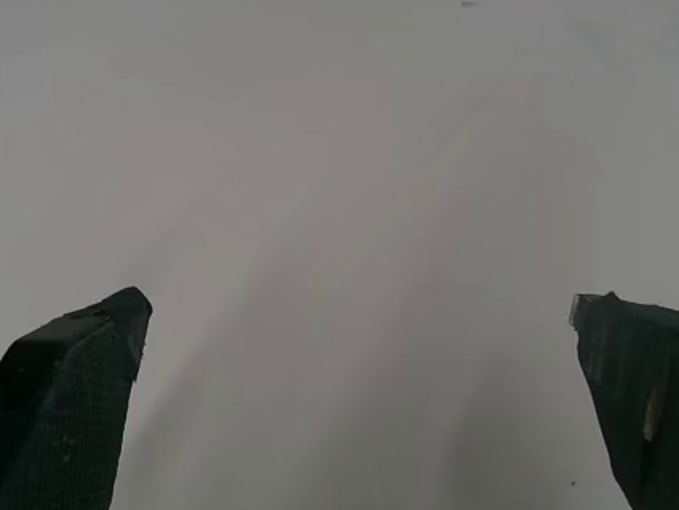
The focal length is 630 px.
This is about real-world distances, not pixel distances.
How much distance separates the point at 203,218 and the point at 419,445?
3.54 inches

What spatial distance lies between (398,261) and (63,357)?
4.58 inches

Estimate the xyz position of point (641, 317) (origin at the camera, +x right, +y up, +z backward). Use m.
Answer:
(0.039, -0.008, -0.083)

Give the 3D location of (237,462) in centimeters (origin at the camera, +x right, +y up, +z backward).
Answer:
(-2.3, -4.8, -14.3)

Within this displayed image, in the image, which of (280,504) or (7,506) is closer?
(7,506)

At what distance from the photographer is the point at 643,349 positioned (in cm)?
8.2

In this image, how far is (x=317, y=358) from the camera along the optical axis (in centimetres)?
16.0

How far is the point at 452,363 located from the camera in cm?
15.6

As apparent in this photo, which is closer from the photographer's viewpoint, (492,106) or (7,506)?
(7,506)

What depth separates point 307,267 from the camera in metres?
0.18

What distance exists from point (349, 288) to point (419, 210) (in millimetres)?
33

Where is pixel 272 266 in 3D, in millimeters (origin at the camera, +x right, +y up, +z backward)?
(-19, -3, -177)

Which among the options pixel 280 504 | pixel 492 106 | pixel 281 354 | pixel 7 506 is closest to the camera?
pixel 7 506

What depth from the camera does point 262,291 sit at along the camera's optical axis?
172mm

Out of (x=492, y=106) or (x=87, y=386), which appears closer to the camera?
(x=87, y=386)

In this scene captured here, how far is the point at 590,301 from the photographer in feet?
0.32

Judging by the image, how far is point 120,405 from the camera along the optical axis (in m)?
0.09

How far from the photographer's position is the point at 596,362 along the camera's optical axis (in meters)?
0.10

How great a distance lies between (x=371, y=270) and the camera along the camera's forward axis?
175 mm

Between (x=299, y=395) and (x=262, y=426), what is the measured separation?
12mm

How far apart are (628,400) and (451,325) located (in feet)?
0.26

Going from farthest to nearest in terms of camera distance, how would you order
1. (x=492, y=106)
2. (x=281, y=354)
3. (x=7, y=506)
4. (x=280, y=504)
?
1. (x=492, y=106)
2. (x=281, y=354)
3. (x=280, y=504)
4. (x=7, y=506)

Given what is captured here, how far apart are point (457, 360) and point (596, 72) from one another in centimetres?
11.8
